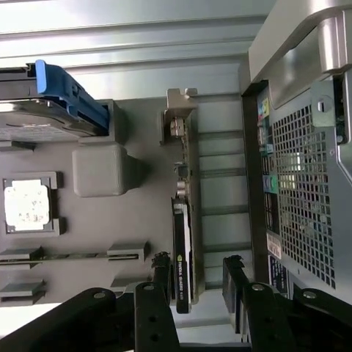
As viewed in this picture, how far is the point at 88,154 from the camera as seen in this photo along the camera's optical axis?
6.27 inches

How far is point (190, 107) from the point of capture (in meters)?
0.180

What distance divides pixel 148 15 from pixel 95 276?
278mm

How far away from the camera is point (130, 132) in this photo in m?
0.301

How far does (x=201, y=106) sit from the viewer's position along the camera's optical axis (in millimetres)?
304

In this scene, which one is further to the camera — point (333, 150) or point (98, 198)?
point (98, 198)

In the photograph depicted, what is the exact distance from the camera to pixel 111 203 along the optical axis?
0.301 metres

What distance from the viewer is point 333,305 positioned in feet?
0.312

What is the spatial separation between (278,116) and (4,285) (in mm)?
318

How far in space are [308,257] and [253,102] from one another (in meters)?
0.155

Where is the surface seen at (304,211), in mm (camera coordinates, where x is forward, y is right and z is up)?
(197, 89, -24)

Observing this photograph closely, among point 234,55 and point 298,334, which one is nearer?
point 298,334

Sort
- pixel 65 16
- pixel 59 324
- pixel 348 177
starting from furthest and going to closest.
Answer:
pixel 65 16
pixel 348 177
pixel 59 324

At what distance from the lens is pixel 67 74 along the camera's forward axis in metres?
0.157

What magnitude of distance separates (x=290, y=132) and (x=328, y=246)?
0.088m

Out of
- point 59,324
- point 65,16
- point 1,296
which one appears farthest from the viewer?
point 65,16

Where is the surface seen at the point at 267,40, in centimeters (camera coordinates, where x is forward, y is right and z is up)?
(20.2, 6.4, 9.5)

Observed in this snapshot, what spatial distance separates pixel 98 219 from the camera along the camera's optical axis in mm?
301

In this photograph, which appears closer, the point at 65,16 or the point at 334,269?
the point at 334,269

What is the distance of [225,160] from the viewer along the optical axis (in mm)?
305

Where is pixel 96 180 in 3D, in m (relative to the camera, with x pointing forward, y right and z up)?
(0.159, -0.044, -0.002)

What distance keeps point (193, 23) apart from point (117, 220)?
22.0cm

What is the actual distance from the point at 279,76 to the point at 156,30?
14.2cm
